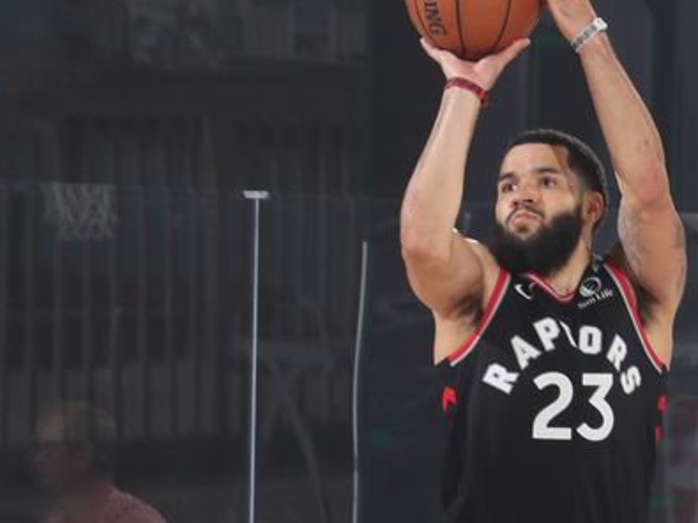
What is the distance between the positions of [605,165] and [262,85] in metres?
1.54

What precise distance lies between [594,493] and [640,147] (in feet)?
2.37

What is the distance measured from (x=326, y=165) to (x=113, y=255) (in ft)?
4.16

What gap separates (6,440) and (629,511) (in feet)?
19.1

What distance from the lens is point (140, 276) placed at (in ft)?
46.1

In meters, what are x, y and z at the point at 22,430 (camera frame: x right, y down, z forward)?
(-1.14, 0.59, 13.75)

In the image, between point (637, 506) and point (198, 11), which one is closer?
point (637, 506)

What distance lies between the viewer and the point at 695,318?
14767mm

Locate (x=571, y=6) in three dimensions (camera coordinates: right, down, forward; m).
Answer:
(0.47, -0.54, 8.34)

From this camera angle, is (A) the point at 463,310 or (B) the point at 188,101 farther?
(B) the point at 188,101

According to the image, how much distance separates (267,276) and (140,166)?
68cm

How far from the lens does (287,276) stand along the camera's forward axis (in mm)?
14241

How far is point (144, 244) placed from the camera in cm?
1404

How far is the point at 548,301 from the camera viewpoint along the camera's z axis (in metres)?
8.29

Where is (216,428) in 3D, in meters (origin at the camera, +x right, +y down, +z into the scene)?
(-0.47, 0.60, 14.14)

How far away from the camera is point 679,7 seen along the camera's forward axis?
1586 centimetres

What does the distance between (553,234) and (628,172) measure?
246mm

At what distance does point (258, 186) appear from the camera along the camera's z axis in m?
14.8

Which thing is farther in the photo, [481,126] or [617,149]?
[481,126]

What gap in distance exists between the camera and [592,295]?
8357mm

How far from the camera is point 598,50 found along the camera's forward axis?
8.18 meters
